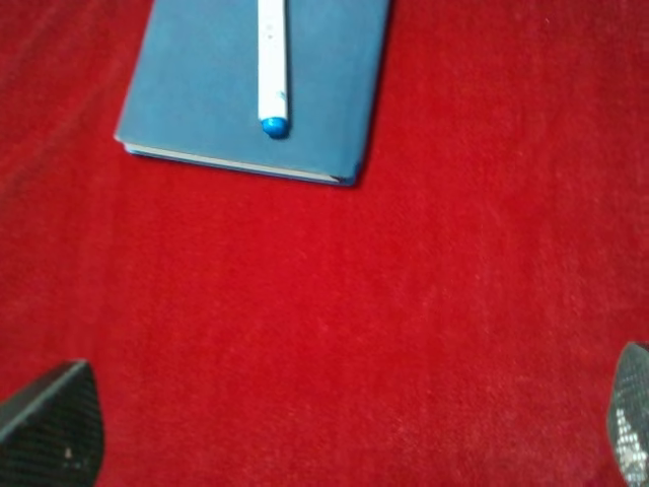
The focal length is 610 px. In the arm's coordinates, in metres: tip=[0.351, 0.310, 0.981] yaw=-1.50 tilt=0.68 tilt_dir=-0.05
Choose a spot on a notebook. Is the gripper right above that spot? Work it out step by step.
Notebook: at (194, 80)
Spot straight below the gripper: (297, 413)
Error right in the picture ≈ -0.065 m
Error up in the picture ≈ 0.204 m
Picture right, in the arm's axes = (cos(yaw), sin(yaw)) = (cos(-1.50), sin(-1.50)) = (0.071, -0.997)
Picture up, in the arm's axes = (-sin(yaw), cos(yaw)) = (0.997, 0.071)
Move = error right * picture right + error up * picture up = -0.065 * (0.071, -0.997) + 0.204 * (0.997, 0.071) = (0.199, 0.079) m
New position = tip + move = (0.351, 0.310) + (0.199, 0.079) = (0.550, 0.389) m
Distance to move = sqrt(0.199^2 + 0.079^2) = 0.214 m
Lined up (within 0.02 m)? 0.214 >= 0.02, so no
